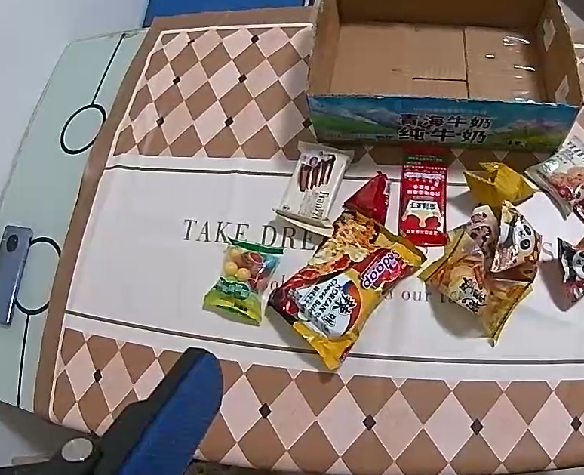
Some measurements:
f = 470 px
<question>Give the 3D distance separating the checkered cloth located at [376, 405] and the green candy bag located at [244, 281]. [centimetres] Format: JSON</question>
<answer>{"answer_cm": 20}</answer>
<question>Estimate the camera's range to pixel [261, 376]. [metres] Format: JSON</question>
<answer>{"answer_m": 0.52}</answer>
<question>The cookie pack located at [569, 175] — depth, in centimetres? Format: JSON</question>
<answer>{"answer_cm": 51}</answer>
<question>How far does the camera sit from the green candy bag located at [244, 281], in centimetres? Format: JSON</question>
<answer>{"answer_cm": 53}</answer>
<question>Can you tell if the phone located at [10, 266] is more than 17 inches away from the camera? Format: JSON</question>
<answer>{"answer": true}</answer>
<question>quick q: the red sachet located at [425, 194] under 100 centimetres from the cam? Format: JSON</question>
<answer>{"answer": true}</answer>
